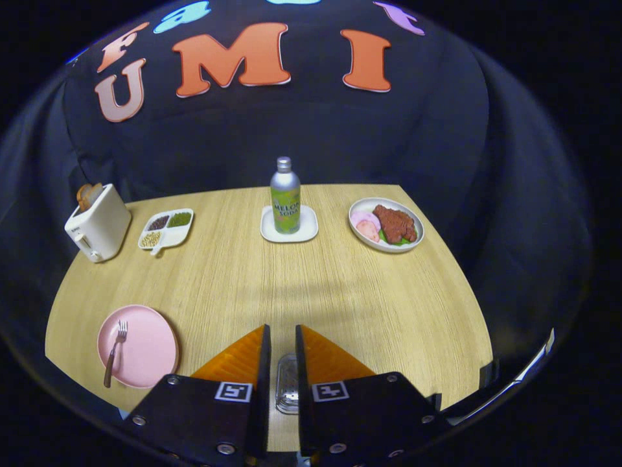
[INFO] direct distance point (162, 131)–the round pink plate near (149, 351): 76.5 centimeters
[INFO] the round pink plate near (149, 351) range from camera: 24.2 centimeters
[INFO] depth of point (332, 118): 56.1 centimeters
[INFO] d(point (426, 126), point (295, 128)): 45.2 centimeters
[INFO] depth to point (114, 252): 40.4 centimeters
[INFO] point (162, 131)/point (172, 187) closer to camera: Point (162, 131)
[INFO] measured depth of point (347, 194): 64.7 centimeters
